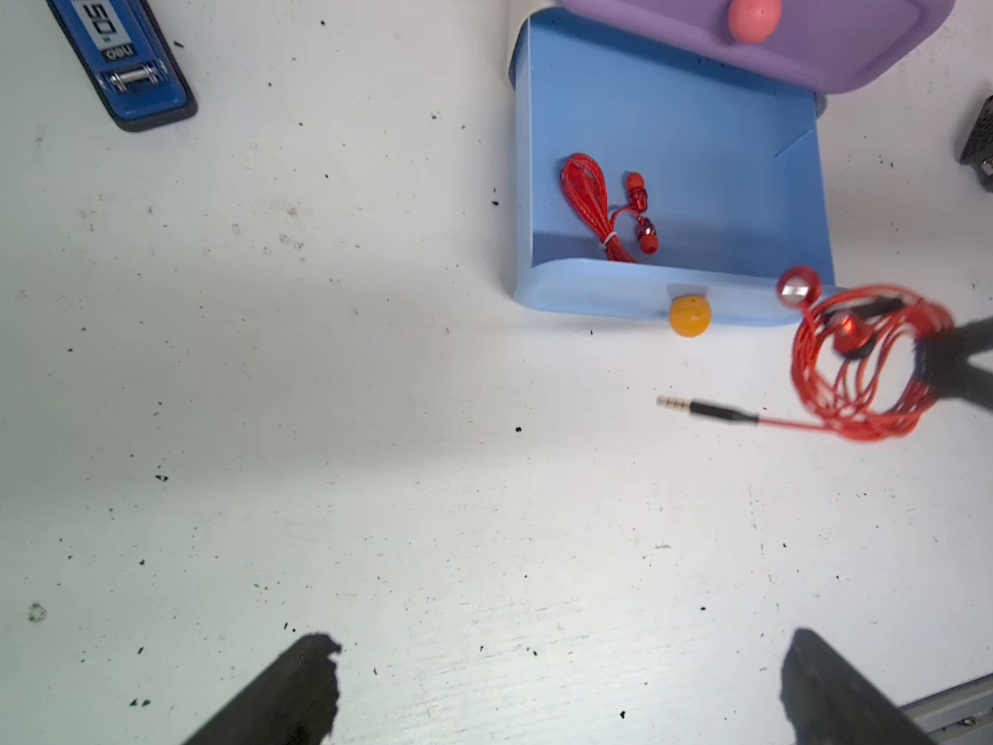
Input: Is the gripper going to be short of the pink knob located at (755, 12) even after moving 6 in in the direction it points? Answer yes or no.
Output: Yes
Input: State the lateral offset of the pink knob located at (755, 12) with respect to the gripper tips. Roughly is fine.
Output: In the left-right direction, the pink knob located at (755, 12) is displaced from the claw by 4 in right.
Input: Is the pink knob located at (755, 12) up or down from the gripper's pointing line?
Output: In gripper coordinates, the vertical direction toward the pink knob located at (755, 12) is up.
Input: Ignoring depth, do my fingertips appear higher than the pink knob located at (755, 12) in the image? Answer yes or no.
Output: No.
